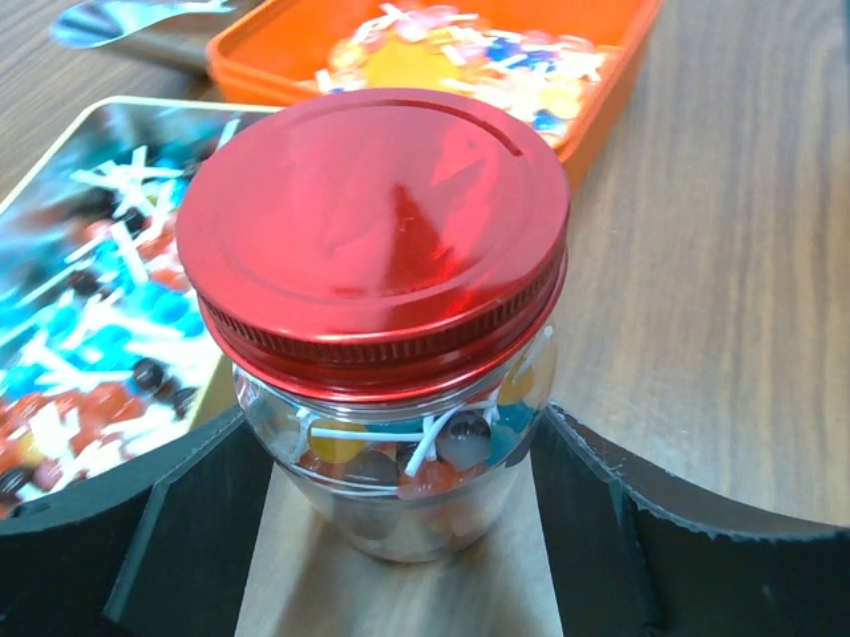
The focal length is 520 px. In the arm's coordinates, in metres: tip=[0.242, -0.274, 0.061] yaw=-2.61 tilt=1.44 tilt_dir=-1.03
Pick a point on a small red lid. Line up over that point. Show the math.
Small red lid: pixel (369, 239)
Spot straight below the gripper: (405, 407)
Gap right in the image ~ 0.005 m (measured parallel to the ground, though from here the point appears left of the landing spot)
Gap up in the image ~ -0.011 m (measured parallel to the ground, though from here the point appears above the landing spot)
Image right, in the arm's axes = (cos(yaw), sin(yaw)) = (cos(-2.61), sin(-2.61)) = (-0.862, -0.507)
Image up, in the arm's axes = (-sin(yaw), cos(yaw)) = (0.507, -0.862)
Move = gap right * image right + gap up * image up = 0.005 * (-0.862, -0.507) + (-0.011) * (0.507, -0.862) = (-0.010, 0.007) m
Target = tip + move = (0.242, -0.274) + (-0.010, 0.007) = (0.232, -0.267) m
Length of the move = sqrt((-0.010)**2 + 0.007**2) = 0.012 m
Lined up before the move (within 0.02 m)? 0.012 < 0.02, so yes
